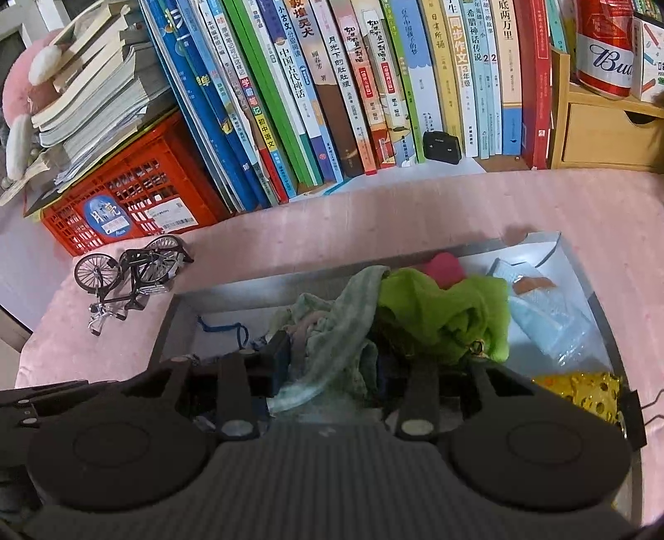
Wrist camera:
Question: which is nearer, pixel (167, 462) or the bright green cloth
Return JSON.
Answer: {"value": "pixel (167, 462)"}

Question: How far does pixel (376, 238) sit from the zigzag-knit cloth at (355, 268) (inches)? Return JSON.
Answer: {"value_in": null}

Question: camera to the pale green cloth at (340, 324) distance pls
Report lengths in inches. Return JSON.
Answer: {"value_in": 4.8}

